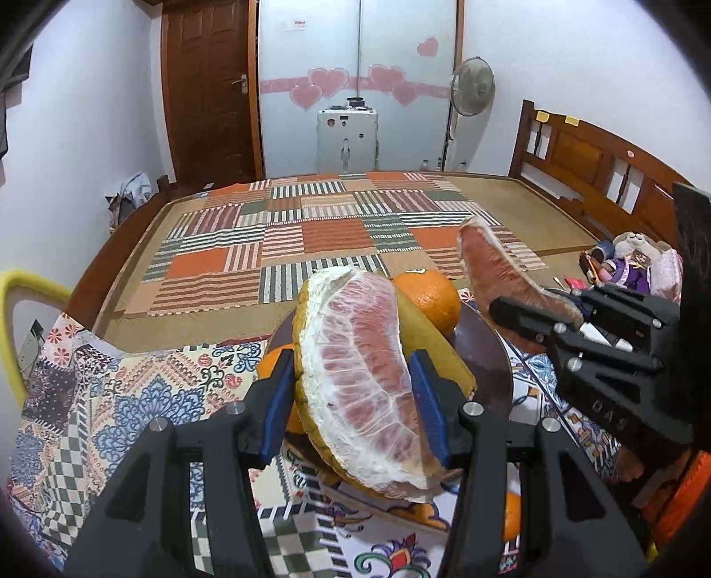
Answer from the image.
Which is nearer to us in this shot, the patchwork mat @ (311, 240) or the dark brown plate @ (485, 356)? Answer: the dark brown plate
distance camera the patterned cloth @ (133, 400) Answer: 17.6 centimeters
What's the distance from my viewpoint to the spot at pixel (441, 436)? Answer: 7.0 centimeters
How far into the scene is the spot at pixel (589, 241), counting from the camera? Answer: 86.6 centimeters
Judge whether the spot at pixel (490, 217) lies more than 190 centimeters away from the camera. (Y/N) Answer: N
